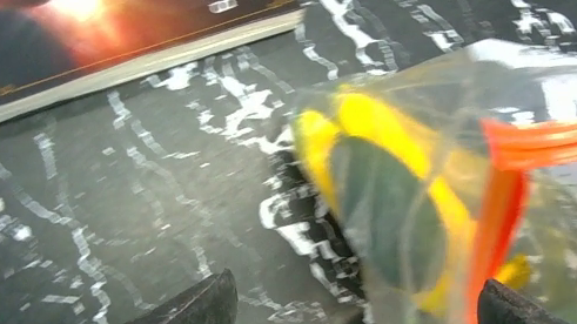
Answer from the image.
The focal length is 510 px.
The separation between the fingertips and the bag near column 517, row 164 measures 2.4 in.
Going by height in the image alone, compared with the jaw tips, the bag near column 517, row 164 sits higher.
